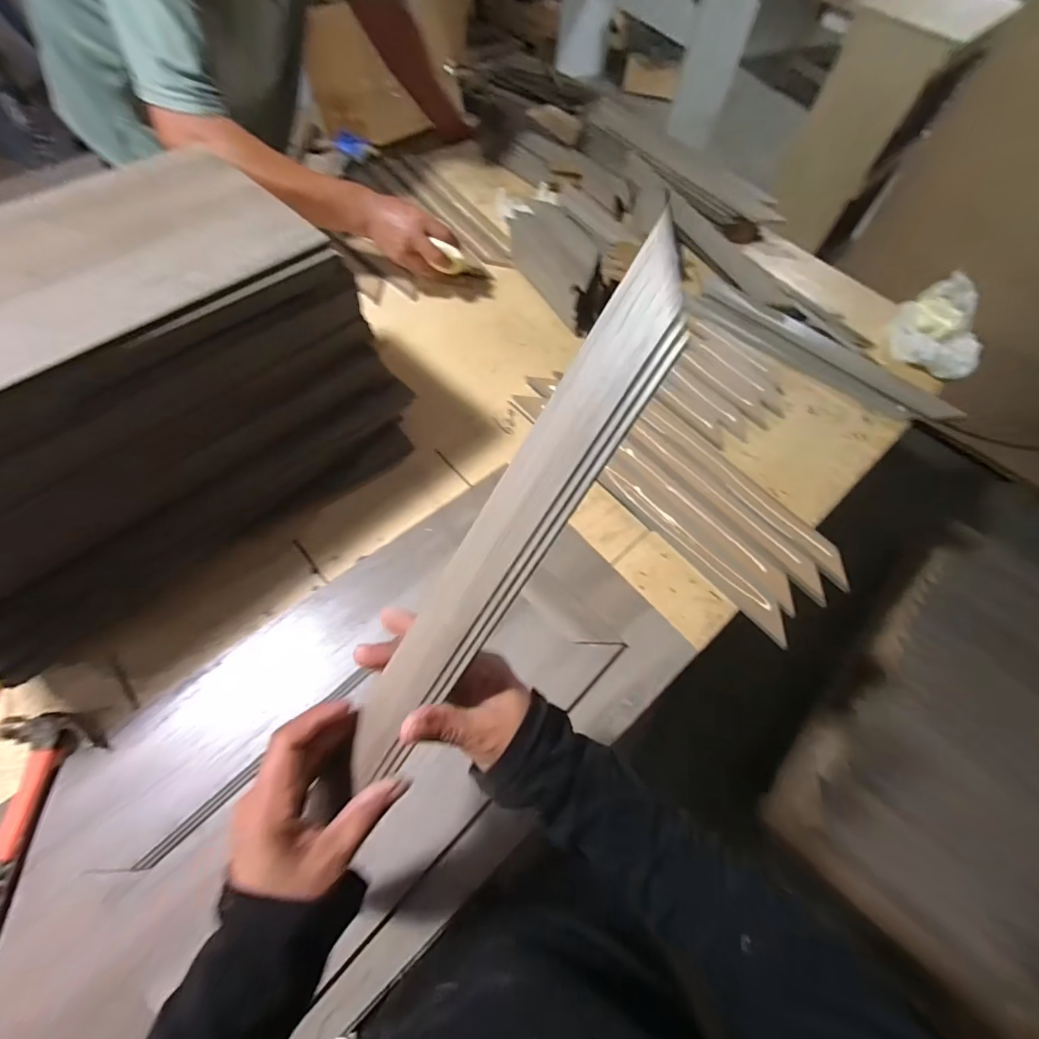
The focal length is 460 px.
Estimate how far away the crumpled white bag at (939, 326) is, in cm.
83.6
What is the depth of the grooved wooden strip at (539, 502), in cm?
25.7
